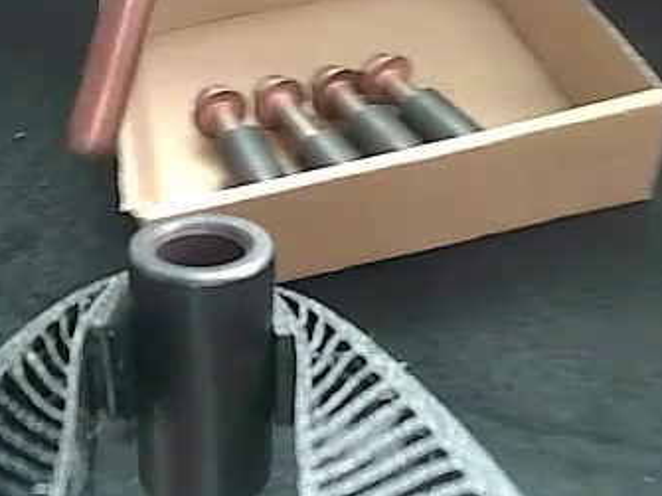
In this photo, of the dark sleeve at (198, 378) and the surface at (607, 338), the more distant one is the surface at (607, 338).
The surface at (461, 332) and the dark sleeve at (198, 378) sit about 15.3 cm from each other.
Looking through the camera, the cardboard box at (392, 200) is about 26.4 cm away.
Taking depth into account, the cardboard box at (392, 200) and the surface at (572, 135) are 5.5 cm apart.
Of the surface at (46, 332) and the surface at (544, 283), the one farther from the camera is the surface at (544, 283).
In the comparison between the surface at (572, 135) and the surface at (479, 105), the closer to the camera is the surface at (572, 135).
